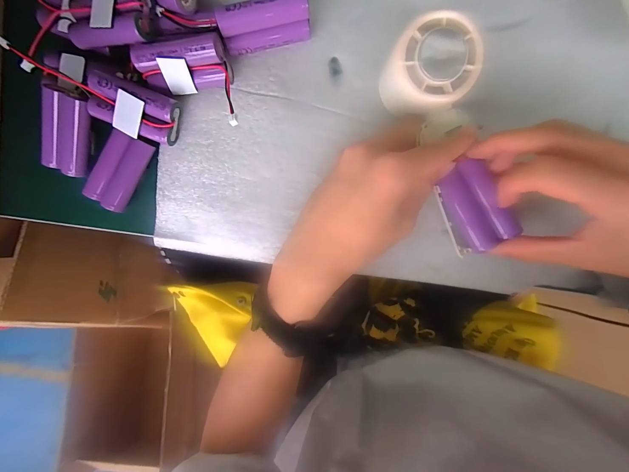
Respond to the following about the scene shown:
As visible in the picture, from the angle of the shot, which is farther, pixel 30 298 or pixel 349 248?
pixel 30 298

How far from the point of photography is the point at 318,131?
0.24 metres

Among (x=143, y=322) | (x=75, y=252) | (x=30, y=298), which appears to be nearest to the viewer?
(x=30, y=298)

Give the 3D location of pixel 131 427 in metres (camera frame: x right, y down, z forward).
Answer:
(-0.504, 0.528, 0.807)

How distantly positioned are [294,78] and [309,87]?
0.01 m

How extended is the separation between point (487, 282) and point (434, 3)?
227 millimetres

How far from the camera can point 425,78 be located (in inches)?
7.44

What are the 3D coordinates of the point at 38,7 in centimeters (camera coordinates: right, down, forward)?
(-22.3, -18.4, 23.7)

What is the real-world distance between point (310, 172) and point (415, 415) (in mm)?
230

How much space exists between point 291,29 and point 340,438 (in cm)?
33.7

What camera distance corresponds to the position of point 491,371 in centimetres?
27.8

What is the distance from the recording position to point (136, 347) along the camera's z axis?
0.81 metres

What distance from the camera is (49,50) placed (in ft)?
0.79

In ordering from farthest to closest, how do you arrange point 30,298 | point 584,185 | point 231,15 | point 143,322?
point 143,322 > point 30,298 > point 231,15 > point 584,185

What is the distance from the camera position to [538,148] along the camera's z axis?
17.5 cm

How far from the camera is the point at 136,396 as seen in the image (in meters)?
0.83

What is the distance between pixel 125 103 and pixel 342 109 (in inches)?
6.58

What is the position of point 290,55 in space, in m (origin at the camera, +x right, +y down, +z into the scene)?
(-0.020, -0.147, 0.240)

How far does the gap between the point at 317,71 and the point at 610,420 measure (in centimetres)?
35.5

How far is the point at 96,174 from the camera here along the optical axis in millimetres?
243

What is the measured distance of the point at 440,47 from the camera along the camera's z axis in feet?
0.61

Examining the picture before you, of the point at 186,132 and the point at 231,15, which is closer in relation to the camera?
the point at 231,15

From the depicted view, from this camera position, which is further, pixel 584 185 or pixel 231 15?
pixel 231 15
